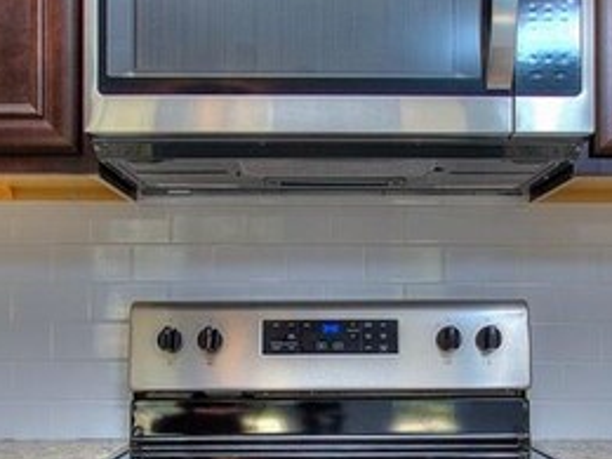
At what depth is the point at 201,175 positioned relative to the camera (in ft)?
5.04

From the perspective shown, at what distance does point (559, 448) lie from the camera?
1510 millimetres

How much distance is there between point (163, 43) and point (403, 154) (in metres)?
0.39

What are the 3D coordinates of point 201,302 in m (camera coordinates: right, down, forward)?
(-0.19, 0.14, 1.58)

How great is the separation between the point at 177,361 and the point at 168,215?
11.6 inches

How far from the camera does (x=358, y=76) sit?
1.27 metres

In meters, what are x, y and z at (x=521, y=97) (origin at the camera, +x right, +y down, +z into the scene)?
(0.31, -0.19, 1.25)

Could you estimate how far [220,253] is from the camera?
167 centimetres

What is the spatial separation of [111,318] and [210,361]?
9.7 inches

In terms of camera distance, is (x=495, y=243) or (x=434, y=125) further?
(x=495, y=243)

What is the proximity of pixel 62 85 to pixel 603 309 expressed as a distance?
104cm

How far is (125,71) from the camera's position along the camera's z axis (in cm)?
128

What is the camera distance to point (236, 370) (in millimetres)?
1531

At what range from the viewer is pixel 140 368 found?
1546 millimetres

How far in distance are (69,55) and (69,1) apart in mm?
80

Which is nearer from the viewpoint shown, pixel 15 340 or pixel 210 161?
pixel 210 161

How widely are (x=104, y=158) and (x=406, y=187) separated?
551 mm

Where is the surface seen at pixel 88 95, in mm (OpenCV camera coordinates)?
(-309, -187, 1292)

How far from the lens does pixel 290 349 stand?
154 centimetres

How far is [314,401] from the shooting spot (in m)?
1.52
